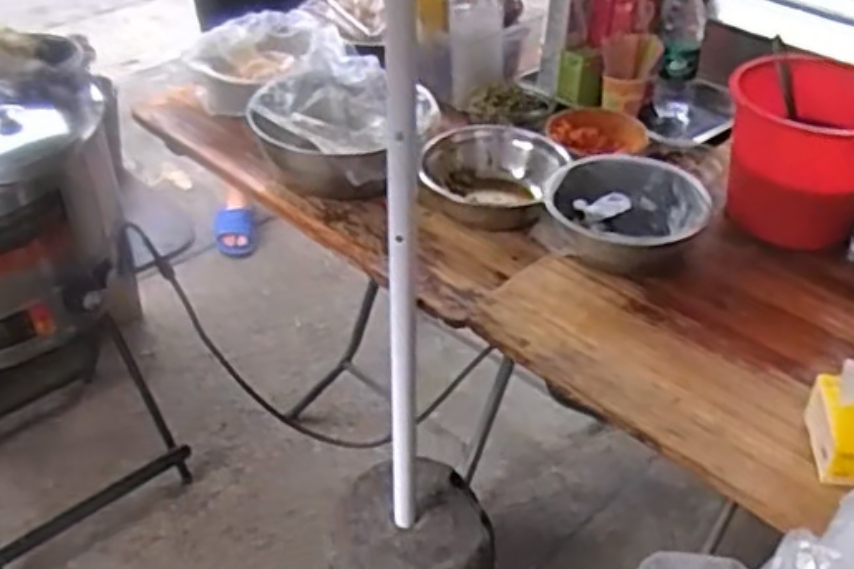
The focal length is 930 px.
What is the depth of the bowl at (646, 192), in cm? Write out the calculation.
Opposite edges: (545, 197), (712, 207)
Physical span ≈ 21.4 cm
Apparent span = √((712 - 545)² + (207 - 197)²) = 167 px
Depth = focal length × physical span / apparent span = 930 × 21.4 / 167 = 119.2 cm
